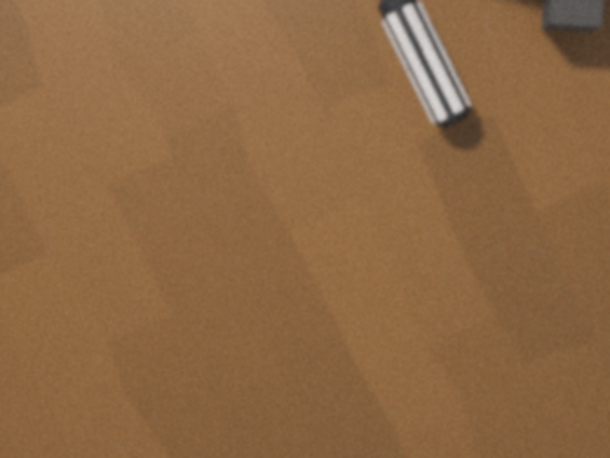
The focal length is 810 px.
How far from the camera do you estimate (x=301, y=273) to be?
17.34 inches

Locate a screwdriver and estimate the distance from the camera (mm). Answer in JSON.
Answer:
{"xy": [416, 43], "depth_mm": 397}

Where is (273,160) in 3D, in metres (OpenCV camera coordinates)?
(-0.015, -0.036, 0.434)

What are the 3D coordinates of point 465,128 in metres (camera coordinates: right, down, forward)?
(0.085, -0.053, 0.419)

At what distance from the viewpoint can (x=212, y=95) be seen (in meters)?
0.434

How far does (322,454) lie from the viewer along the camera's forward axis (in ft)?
1.484

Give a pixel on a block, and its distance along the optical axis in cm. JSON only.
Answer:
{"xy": [573, 1], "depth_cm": 37.9}

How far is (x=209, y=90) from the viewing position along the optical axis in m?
0.434

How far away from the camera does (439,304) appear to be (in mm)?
433

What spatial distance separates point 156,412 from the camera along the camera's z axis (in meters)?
0.461

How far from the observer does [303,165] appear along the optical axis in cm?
43.2

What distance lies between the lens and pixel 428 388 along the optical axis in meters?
0.440
